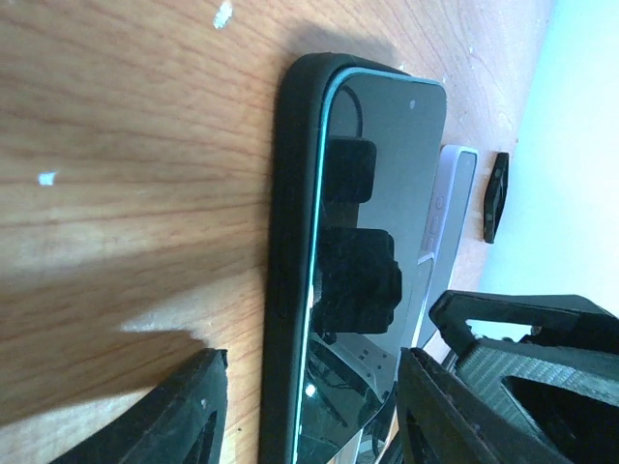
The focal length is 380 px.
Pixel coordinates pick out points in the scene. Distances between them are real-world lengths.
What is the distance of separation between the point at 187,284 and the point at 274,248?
28 mm

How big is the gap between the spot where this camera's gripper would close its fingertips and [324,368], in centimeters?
3.1

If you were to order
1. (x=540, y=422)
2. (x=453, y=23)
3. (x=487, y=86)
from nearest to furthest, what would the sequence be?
(x=540, y=422) → (x=453, y=23) → (x=487, y=86)

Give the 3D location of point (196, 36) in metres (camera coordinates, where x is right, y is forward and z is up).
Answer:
(-0.020, 0.069, 0.036)

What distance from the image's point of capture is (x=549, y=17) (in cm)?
62.1

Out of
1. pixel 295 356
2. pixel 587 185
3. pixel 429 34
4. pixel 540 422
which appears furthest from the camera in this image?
pixel 587 185

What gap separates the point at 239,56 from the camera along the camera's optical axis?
0.079 metres

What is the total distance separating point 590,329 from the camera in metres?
0.165

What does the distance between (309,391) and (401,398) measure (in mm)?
37

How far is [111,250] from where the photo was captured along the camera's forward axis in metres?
0.066

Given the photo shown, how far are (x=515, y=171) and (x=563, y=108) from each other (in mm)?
126

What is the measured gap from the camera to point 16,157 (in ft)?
0.166

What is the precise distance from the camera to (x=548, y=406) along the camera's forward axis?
0.473 ft

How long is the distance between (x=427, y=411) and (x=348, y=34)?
103 millimetres

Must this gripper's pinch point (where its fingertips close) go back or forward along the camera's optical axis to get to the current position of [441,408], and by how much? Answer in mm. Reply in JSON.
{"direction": "back", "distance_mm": 31}

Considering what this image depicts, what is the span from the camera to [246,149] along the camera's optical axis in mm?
88

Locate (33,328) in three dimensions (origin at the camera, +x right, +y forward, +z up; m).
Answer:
(-0.042, 0.058, -0.015)

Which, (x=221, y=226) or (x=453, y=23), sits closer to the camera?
(x=221, y=226)

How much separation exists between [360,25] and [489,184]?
407 mm

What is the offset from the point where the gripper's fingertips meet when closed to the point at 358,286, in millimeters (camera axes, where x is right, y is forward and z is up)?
(16, 34, 17)

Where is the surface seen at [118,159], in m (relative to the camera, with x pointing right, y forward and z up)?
(-0.031, 0.063, 0.012)

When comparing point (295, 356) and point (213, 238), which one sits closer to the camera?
point (213, 238)

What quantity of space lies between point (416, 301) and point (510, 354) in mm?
100

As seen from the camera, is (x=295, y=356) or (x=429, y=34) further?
(x=429, y=34)

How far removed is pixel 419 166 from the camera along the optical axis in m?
0.153

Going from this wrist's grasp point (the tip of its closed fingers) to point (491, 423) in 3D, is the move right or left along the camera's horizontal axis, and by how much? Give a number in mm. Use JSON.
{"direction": "right", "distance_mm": 27}

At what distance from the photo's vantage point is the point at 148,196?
6.9cm
